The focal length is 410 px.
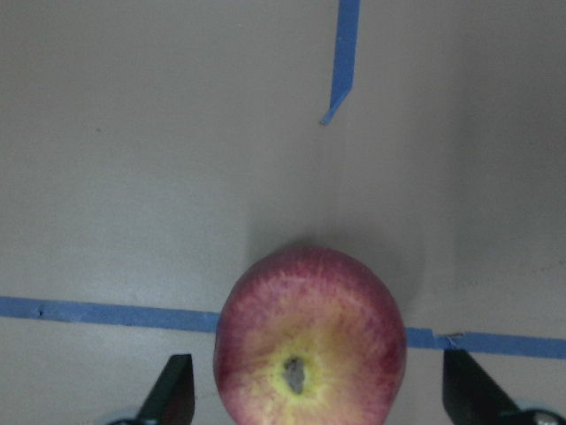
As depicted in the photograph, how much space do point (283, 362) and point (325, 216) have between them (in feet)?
0.265

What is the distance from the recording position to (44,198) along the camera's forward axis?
0.196 metres

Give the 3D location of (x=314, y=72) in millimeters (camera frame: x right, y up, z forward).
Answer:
(14, 66, 194)

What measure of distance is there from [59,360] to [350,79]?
7.66 inches

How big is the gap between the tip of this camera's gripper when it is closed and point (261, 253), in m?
0.058

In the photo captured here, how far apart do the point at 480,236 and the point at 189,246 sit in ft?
0.456

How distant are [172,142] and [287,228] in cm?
6.8

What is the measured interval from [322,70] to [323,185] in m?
0.054

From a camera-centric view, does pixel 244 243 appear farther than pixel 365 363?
Yes

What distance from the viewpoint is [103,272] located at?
19.7 centimetres

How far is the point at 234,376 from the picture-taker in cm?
13.7

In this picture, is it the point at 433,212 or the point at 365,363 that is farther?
the point at 433,212

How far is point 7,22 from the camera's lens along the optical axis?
0.636ft

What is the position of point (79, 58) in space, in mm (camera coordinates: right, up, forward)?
(-97, 73, 194)

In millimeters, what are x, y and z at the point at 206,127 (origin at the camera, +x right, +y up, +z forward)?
(-37, 40, 195)

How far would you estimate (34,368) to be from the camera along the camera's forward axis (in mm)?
199

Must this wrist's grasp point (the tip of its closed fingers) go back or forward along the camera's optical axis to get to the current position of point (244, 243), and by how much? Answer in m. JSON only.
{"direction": "forward", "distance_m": 0.036}

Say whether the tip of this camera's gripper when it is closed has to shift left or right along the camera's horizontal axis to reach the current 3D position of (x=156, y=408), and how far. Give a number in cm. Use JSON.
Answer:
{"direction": "left", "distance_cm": 4.6}

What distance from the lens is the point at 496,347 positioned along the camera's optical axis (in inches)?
7.79

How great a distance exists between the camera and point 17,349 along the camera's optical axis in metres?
0.199

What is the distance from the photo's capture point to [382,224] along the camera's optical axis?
0.196 meters

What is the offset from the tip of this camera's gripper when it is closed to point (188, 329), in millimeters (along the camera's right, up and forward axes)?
(-58, 1, 38)

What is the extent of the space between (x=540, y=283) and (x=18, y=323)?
0.253m

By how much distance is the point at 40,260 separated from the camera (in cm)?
19.7
